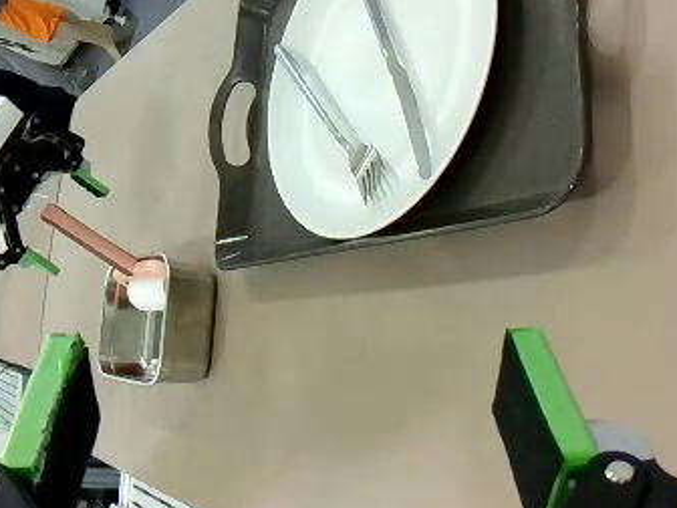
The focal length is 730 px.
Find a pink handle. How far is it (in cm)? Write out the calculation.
Position in the image: (119, 259)
Opposite edges: (43, 210), (133, 267)
Span in pixels = √((133 - 43)² + (267 - 210)²) = 107 px
Real span ≈ 10.6 cm
Distance = focal length · real span / span in pixels = 730 · 10.6 / 107 = 72.3 cm
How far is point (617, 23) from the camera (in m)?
0.37
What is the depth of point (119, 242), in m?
0.95
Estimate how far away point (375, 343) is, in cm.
48.3
